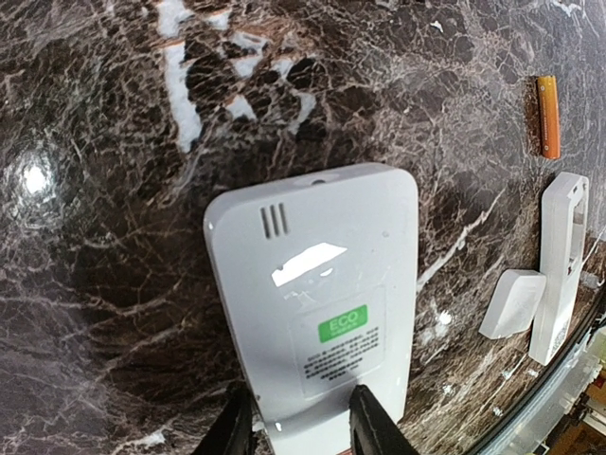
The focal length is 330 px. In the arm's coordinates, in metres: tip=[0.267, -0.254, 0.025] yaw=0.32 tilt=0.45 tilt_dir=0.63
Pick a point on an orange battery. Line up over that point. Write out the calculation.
Orange battery: at (547, 89)
Going straight down, the gripper lands at: (302, 400)
Gap right in the picture ≈ 0.136 m
Gap up in the picture ≈ 0.108 m
Picture right, in the arm's axes = (cos(yaw), sin(yaw)) = (cos(0.32), sin(0.32)) = (0.949, 0.315)
Picture up, in the arm's axes = (-sin(yaw), cos(yaw)) = (-0.315, 0.949)
Move = gap right * picture right + gap up * picture up = 0.136 * (0.949, 0.315) + 0.108 * (-0.315, 0.949) = (0.095, 0.145) m
Goal = tip + move = (0.267, -0.254) + (0.095, 0.145) = (0.362, -0.109) m
Length of the move = sqrt(0.095^2 + 0.145^2) = 0.173 m
Lined up to begin with (within 0.02 m)? 0.173 >= 0.02, so no
